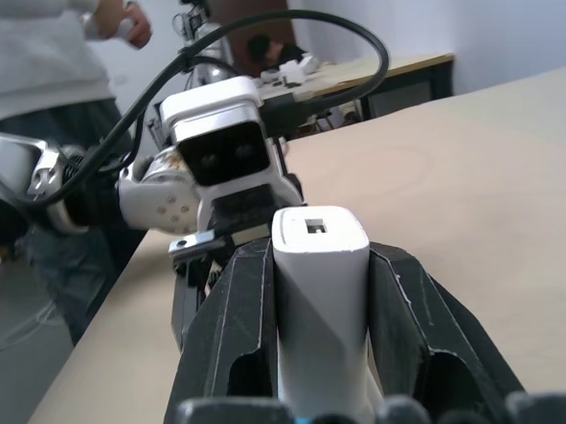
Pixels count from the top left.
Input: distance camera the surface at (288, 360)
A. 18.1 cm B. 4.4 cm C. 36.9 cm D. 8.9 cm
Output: D
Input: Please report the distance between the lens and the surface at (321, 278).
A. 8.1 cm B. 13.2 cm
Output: A
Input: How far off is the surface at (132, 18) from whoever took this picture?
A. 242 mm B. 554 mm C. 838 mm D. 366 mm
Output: C
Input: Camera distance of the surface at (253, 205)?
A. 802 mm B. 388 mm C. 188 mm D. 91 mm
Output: C
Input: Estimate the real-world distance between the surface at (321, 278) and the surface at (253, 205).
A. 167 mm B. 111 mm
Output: B
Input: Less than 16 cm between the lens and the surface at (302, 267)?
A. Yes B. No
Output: A
